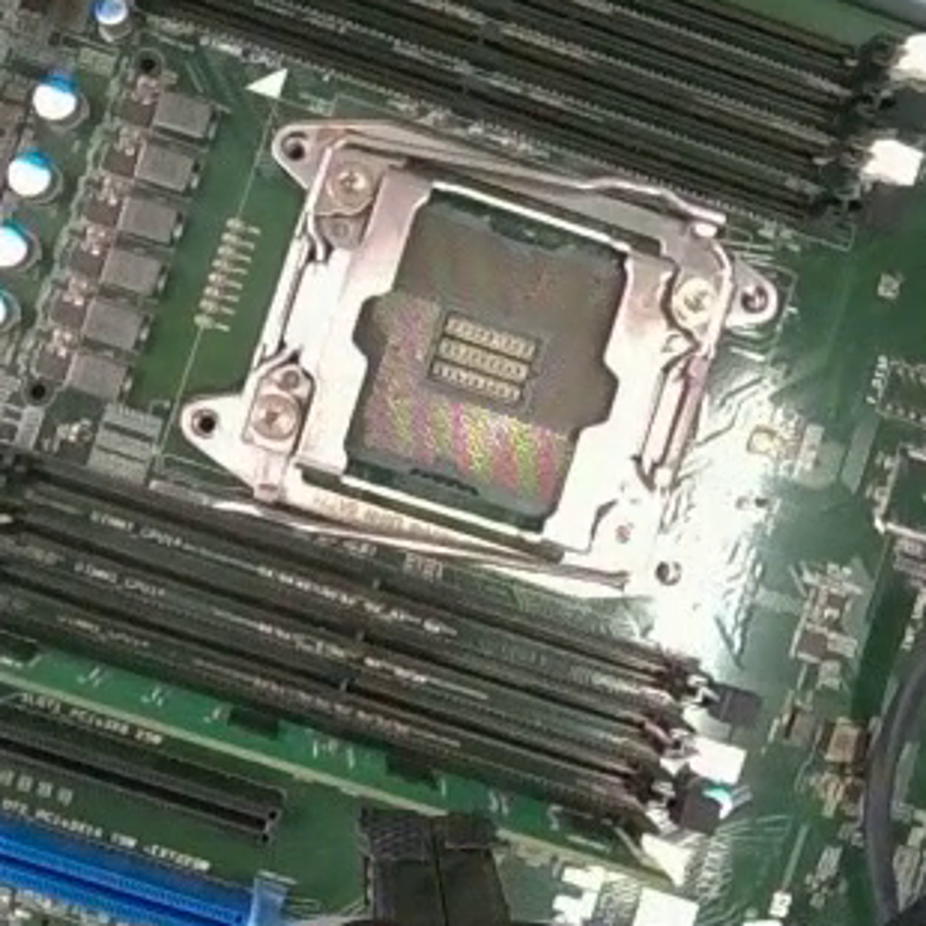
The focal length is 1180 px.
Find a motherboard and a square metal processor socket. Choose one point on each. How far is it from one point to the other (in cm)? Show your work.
Motherboard: at (345, 330), depth ≈ 22.0 cm
Square metal processor socket: at (476, 386), depth ≈ 22.7 cm
Offset across the image ≈ 2.7 cm
Depth offset = 22.7 - 22.0 = 0.7 cm
Distance = √(offset across the image² + depth offset²) = √(2.7² + 0.7²) = 2.8 cm
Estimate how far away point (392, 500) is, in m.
0.225
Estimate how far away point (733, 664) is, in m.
0.230
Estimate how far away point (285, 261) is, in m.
0.225
